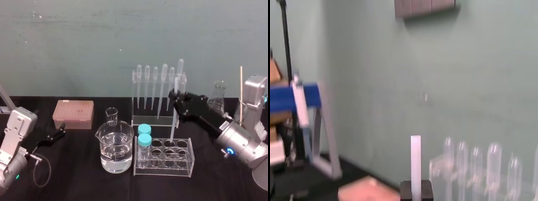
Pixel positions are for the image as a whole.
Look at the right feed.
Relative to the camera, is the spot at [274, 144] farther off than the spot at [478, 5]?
Yep
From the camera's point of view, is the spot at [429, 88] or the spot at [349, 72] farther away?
The spot at [349, 72]
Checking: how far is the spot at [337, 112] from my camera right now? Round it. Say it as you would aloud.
Fifty-four inches
